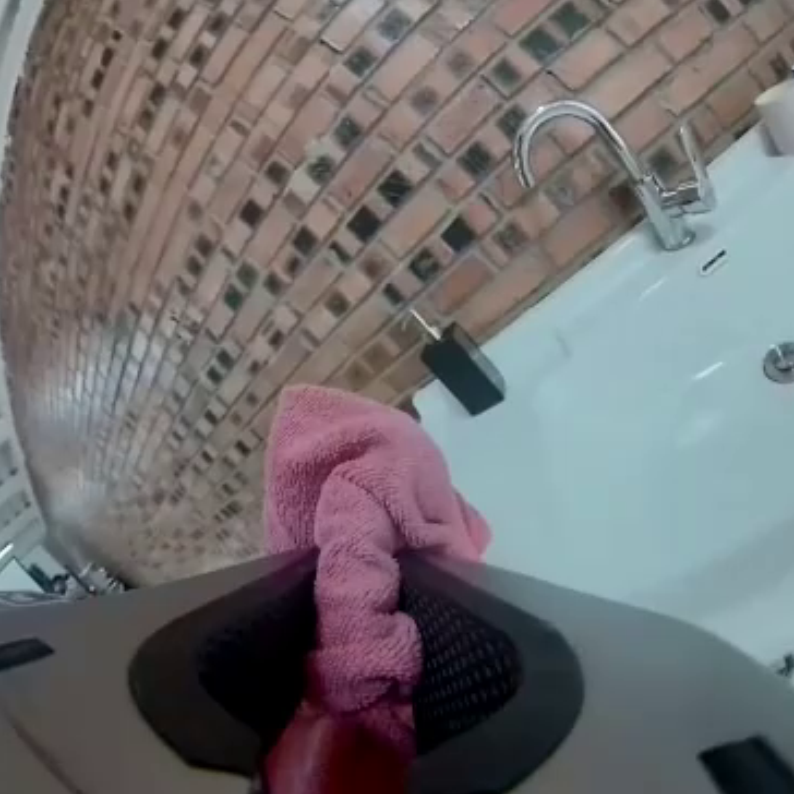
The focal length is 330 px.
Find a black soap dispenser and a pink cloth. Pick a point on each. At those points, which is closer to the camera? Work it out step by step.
Black soap dispenser: pixel (463, 367), depth ≈ 49.3 cm
Pink cloth: pixel (361, 522), depth ≈ 9.8 cm
Compare the depths: 9.8 < 49.3
Closer: pink cloth
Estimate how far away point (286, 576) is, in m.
0.083
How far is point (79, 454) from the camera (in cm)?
151.6
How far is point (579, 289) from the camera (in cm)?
46.4
